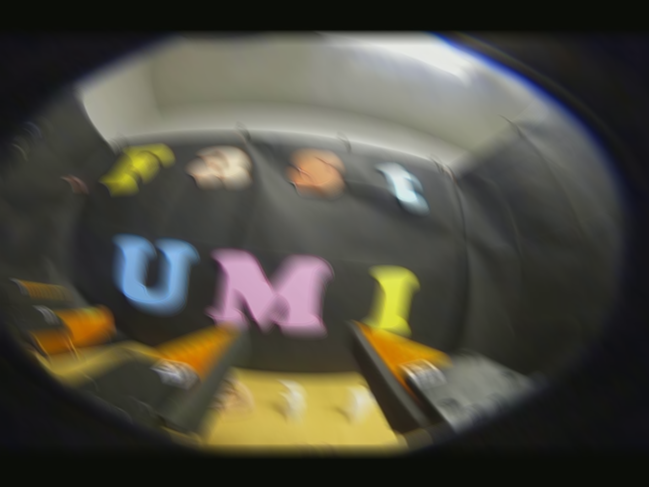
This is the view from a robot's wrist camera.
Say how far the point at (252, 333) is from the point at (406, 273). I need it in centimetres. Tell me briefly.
60.0 centimetres or so.
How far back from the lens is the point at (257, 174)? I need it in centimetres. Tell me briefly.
Close to 69.2 centimetres.
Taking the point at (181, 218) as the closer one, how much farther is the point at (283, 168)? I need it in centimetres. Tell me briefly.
My estimate is 14.4 centimetres.
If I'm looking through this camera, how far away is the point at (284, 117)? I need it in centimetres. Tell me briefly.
97.9 centimetres.
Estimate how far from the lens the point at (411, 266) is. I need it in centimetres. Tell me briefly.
It's 73.4 centimetres away.
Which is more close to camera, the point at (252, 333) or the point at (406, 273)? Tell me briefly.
That's the point at (252, 333).
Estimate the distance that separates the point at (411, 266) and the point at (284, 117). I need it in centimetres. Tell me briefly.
About 114.2 centimetres apart.
